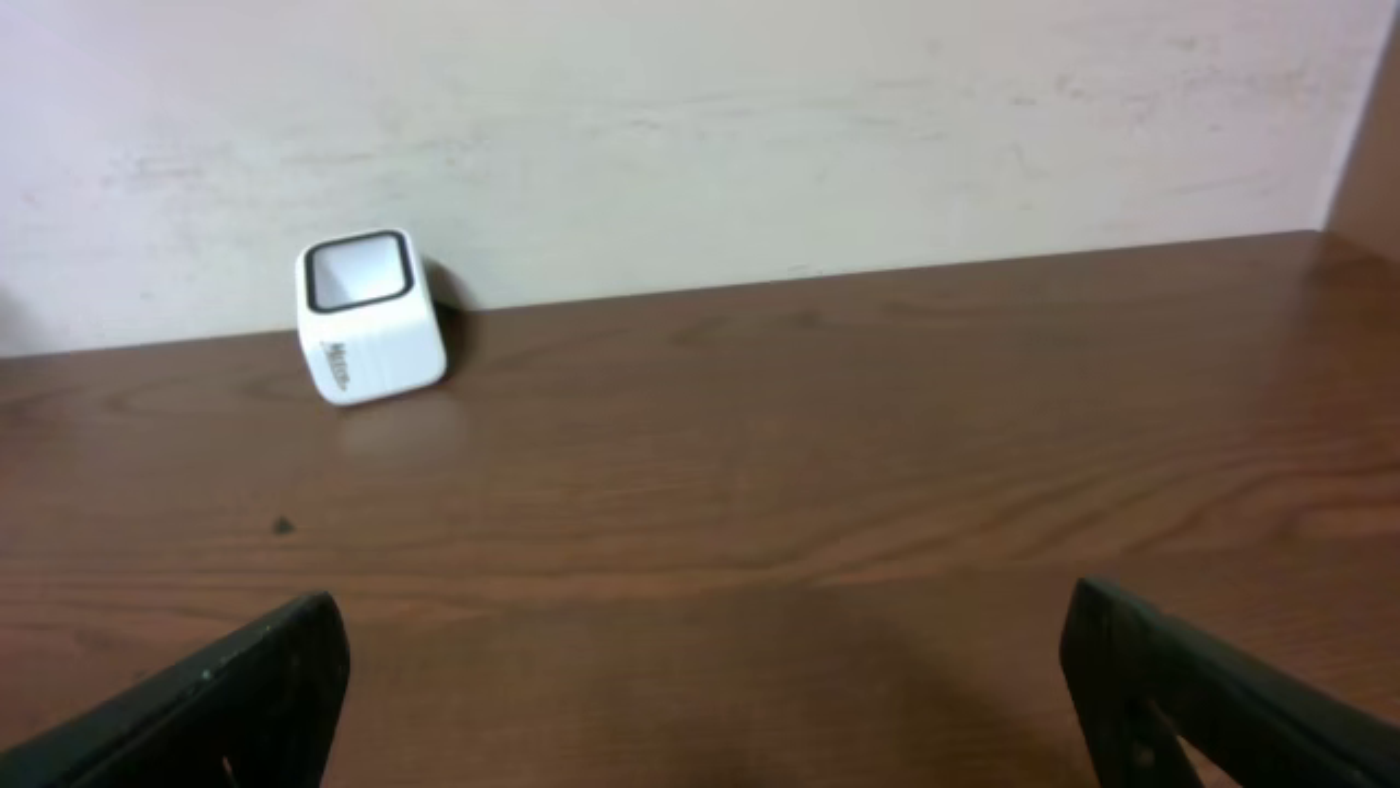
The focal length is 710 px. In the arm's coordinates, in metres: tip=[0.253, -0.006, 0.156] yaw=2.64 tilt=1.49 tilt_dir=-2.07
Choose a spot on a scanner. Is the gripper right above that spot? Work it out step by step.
Scanner: pixel (370, 318)
Going straight down, the gripper lands: below the image
Gap right in the image ≈ -0.226 m
Gap up in the image ≈ 0.366 m
Image right, in the arm's axes = (cos(yaw), sin(yaw)) = (cos(2.64), sin(2.64)) = (-0.877, 0.481)
Image up, in the arm's axes = (-sin(yaw), cos(yaw)) = (-0.481, -0.877)
Move = gap right · image right + gap up · image up = -0.226 · (-0.877, 0.481) + 0.366 · (-0.481, -0.877) = (0.022, -0.430) m
Target = tip + move = (0.253, -0.006) + (0.022, -0.430) = (0.275, -0.436) m
Length of the move = √(0.022² + (-0.430)²) = 0.431 m
Lined up (within 0.02 m)? 0.431 ≥ 0.02, so no
